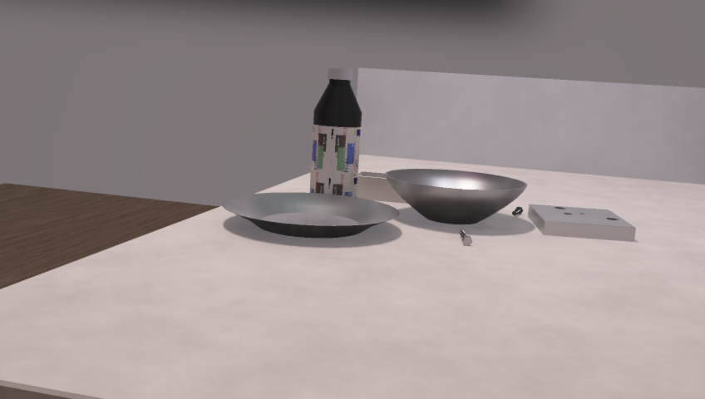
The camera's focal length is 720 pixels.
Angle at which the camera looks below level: 10 deg
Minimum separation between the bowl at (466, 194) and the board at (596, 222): 3.1cm
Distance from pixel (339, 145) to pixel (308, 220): 12.1cm
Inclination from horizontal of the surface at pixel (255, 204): 25 deg
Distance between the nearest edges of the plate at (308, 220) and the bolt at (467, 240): 6.7cm
